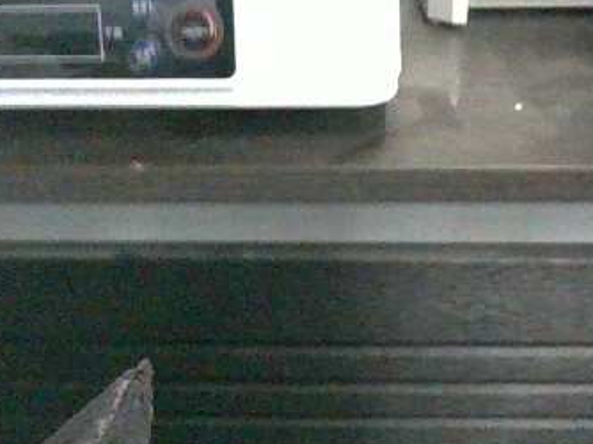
Distance the end effector must still advance to draw even with the white scale at <89, 0>, in centimeters? Reply in plain English.
The white scale at <89, 0> is 20.5 centimeters ahead.
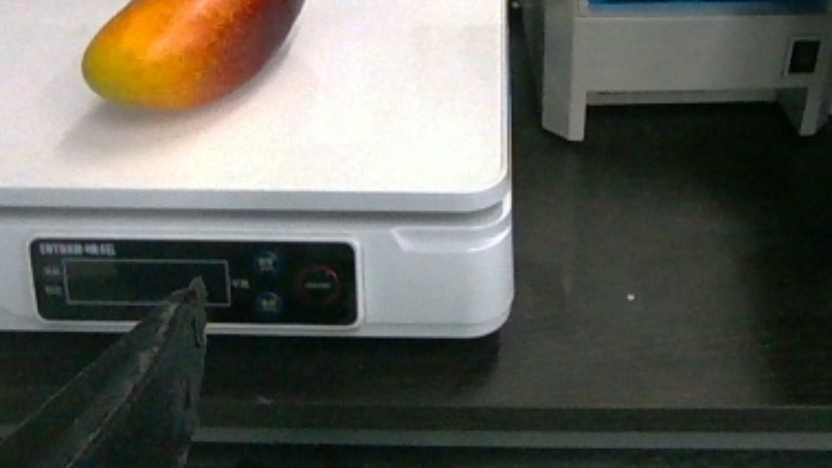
Distance the end effector must still advance to draw even with the dark red mango at <198, 27>, in centimeters? Reply in plain English.
The dark red mango at <198, 27> is 26.3 centimeters ahead.
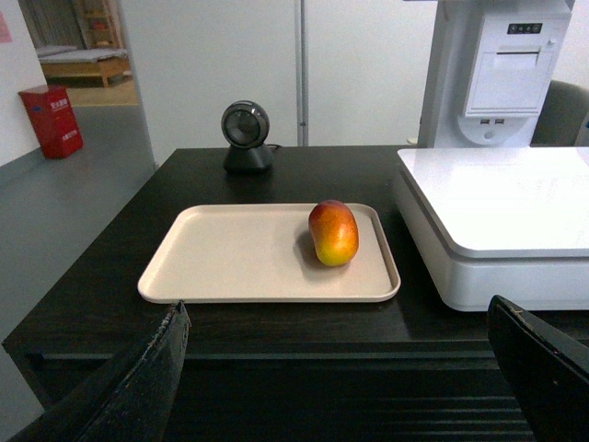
Distance the end effector must still advance to draw even with the mango at <334, 233>, in centimeters? Reply in plain English.
The mango at <334, 233> is 30.4 centimeters ahead.
